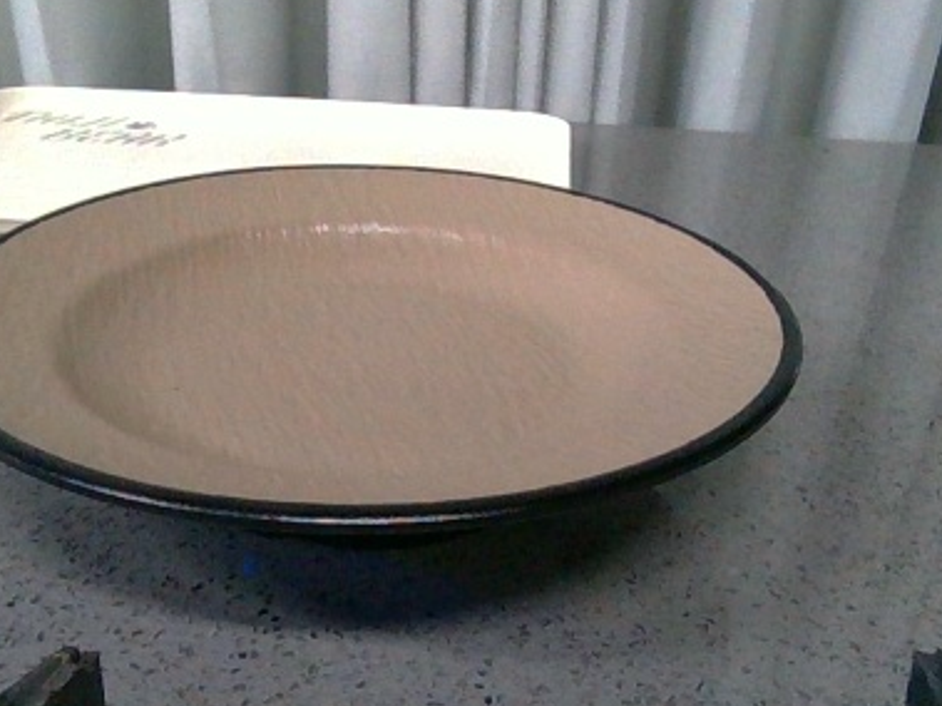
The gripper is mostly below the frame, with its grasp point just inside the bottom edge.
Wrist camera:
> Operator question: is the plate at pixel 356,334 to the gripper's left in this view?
Yes.
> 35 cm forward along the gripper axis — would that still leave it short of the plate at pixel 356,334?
No.
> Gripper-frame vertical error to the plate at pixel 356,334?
Down 5.0 cm.
